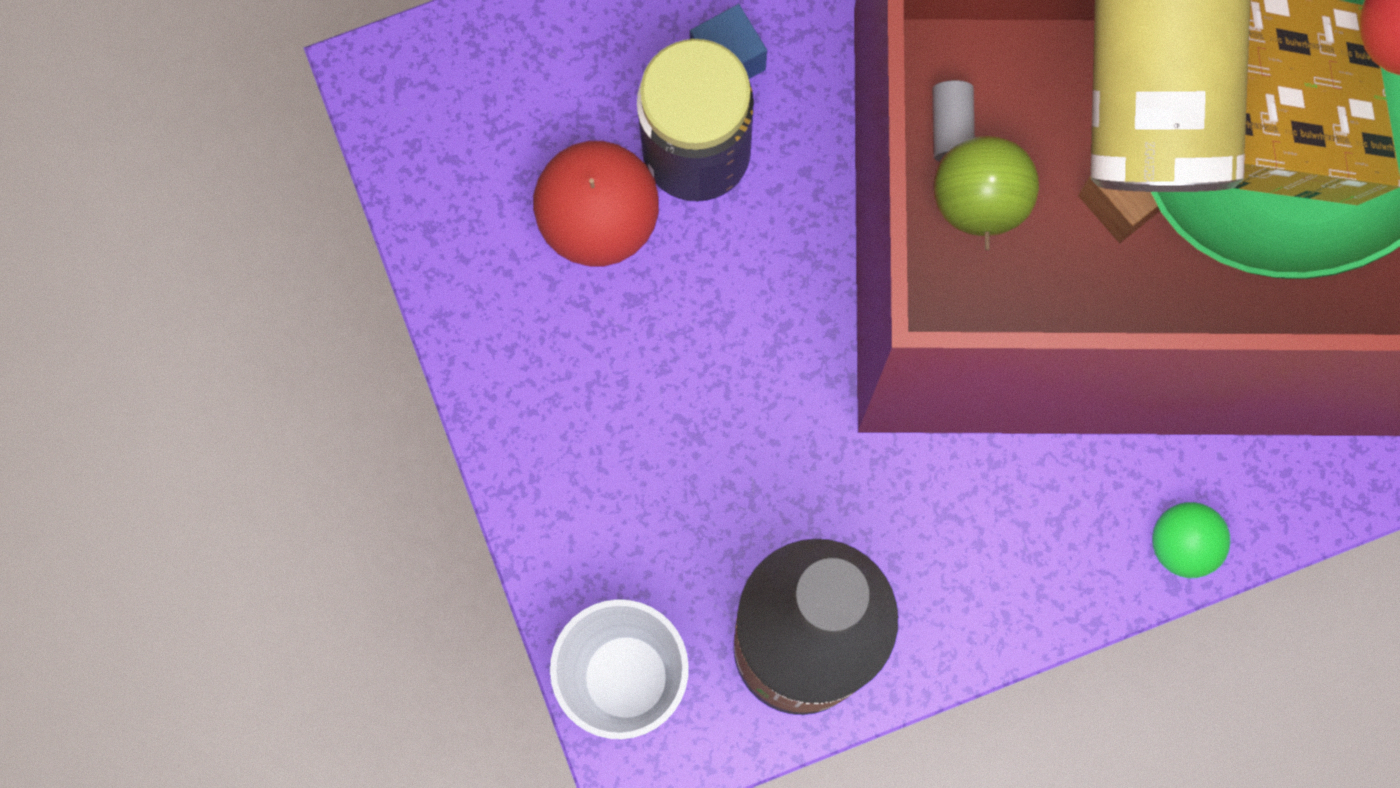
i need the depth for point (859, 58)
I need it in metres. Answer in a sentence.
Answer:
The distance from the camera to point (859, 58) comes out to 1.119 m.
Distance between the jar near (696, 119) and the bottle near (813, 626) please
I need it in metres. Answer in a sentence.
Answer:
Measured in 3D, the distance from the jar near (696, 119) to the bottle near (813, 626) is 0.348 m.
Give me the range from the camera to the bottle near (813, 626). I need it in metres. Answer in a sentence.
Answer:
The bottle near (813, 626) has a depth from the camera of 0.799 m.
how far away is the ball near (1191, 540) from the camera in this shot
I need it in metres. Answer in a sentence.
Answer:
In camera coordinates, the ball near (1191, 540) has a depth of 1.060 m.
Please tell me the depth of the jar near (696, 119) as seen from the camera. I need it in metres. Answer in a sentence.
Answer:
The distance from the camera to the jar near (696, 119) comes out to 1.043 m.
